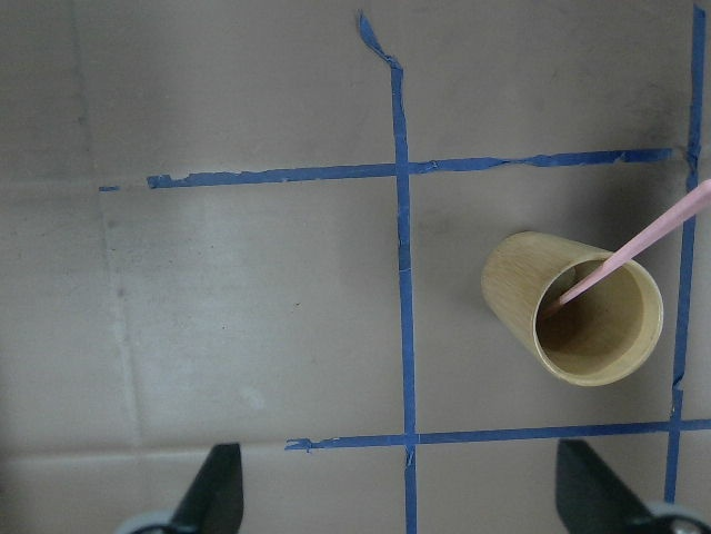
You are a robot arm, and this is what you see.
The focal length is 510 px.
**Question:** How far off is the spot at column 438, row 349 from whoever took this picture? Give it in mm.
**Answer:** Close to 448 mm.

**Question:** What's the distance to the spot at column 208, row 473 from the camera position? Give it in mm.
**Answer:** 126 mm from the camera.

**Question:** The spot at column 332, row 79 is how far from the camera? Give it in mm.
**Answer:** It's roughly 407 mm from the lens.

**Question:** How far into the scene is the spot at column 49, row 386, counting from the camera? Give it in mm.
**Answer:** Depth: 454 mm.

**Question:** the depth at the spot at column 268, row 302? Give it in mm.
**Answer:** Estimated at 440 mm.

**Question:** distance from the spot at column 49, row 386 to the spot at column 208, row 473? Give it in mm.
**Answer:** roughly 411 mm

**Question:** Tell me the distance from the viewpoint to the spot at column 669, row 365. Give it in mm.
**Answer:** It's roughly 451 mm from the lens.

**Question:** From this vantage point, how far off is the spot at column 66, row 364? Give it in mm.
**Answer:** 451 mm.

